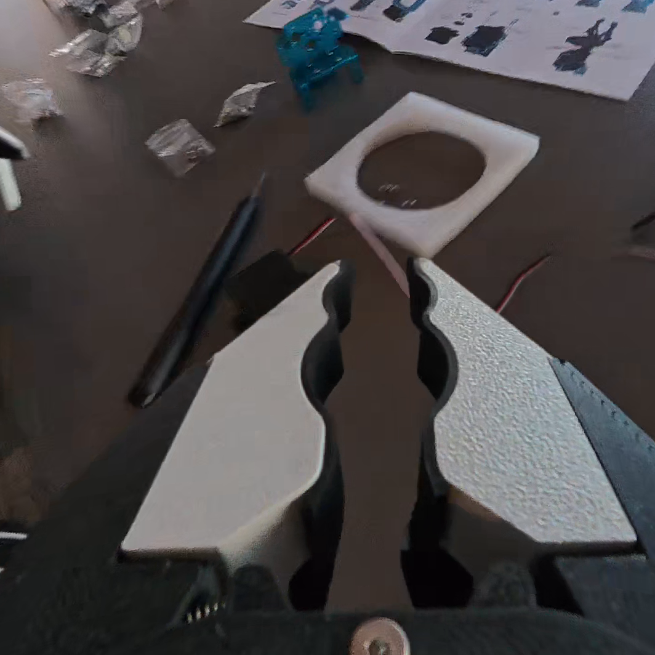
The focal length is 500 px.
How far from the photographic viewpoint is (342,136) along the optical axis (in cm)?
38.9

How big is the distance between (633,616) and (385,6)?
20.82 inches

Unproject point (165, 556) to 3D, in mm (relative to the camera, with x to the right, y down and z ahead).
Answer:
(-20, 29, 68)

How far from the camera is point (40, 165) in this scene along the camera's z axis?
0.487 meters

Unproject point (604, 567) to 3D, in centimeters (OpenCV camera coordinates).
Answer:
(3.5, 3.0, 5.9)

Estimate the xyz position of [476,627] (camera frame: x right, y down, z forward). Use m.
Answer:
(0.016, 0.031, 0.052)

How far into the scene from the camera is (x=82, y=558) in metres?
0.068

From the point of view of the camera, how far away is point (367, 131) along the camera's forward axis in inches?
14.40

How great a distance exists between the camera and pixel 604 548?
0.061m

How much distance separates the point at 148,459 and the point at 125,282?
0.312 meters

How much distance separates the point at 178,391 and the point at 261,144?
0.359 meters

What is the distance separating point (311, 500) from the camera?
0.237 feet

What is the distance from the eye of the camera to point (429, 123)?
355mm

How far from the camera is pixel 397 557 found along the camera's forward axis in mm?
221

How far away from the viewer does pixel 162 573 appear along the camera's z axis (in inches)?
2.59

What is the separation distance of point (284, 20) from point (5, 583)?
0.578 metres
